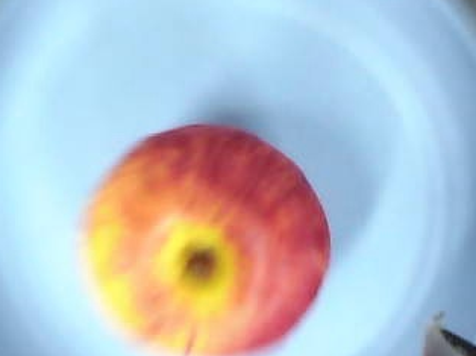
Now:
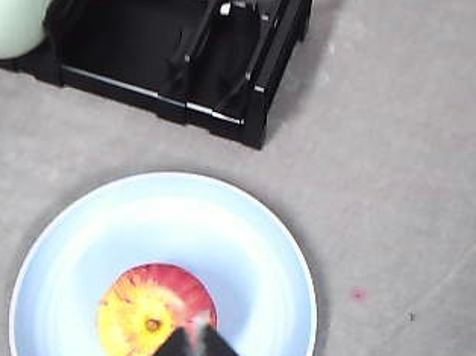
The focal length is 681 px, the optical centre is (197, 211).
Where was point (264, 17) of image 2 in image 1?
out of view
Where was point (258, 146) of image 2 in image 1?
out of view
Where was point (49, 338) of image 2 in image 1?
out of view
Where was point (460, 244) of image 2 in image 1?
out of view
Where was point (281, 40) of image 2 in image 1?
out of view
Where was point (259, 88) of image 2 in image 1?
out of view
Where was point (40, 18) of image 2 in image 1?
out of view
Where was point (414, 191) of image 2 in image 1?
out of view
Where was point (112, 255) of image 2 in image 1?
[106, 76]
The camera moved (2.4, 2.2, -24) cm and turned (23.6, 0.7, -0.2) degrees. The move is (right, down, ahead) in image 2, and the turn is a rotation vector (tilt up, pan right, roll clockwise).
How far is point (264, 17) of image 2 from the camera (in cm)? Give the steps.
In image 1: out of view, so can't triangulate
Depth ≈ 52.0 cm
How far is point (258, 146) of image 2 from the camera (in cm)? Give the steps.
In image 1: out of view, so can't triangulate
Depth ≈ 50.7 cm
